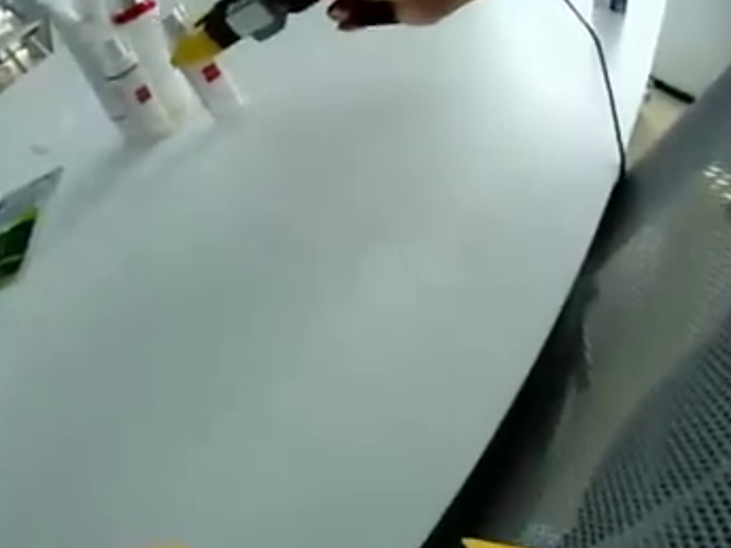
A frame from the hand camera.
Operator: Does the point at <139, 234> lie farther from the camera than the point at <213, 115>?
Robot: nope
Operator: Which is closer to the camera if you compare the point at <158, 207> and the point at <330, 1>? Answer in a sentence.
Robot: It's the point at <158, 207>.
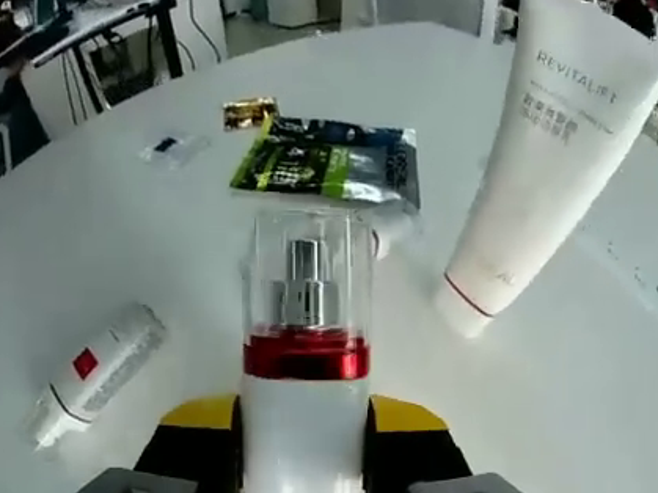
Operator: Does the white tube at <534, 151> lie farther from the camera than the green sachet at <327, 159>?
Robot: nope
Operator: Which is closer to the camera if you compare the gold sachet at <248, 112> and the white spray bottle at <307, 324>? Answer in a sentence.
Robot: It's the white spray bottle.
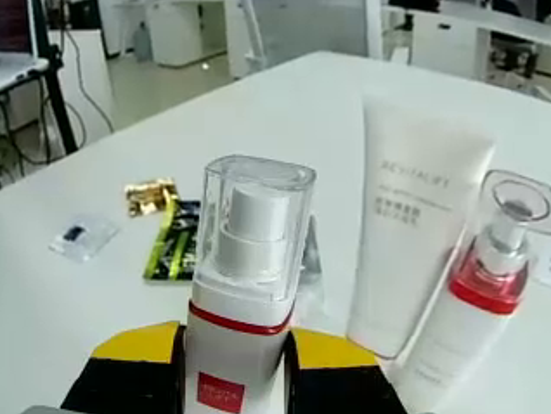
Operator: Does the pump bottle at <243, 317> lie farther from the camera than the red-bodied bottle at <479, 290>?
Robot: nope
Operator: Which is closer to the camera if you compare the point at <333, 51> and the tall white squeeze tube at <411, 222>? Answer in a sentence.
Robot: It's the tall white squeeze tube at <411, 222>.
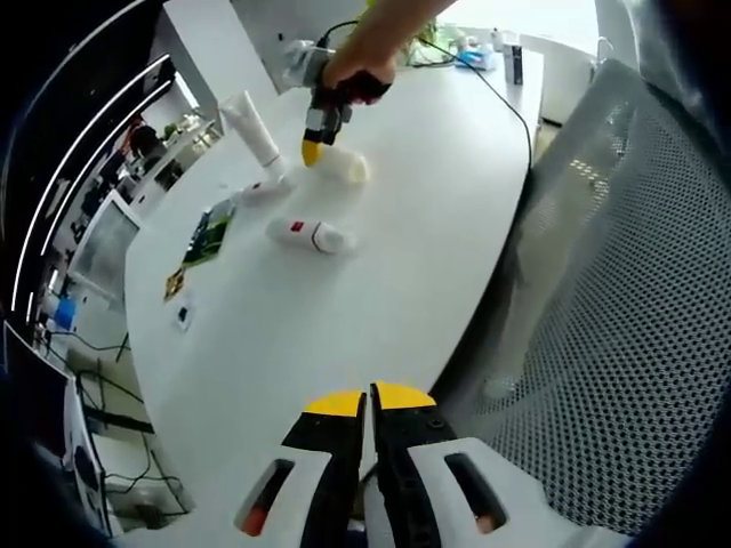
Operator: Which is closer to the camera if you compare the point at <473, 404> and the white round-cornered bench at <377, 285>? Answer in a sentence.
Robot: It's the point at <473, 404>.
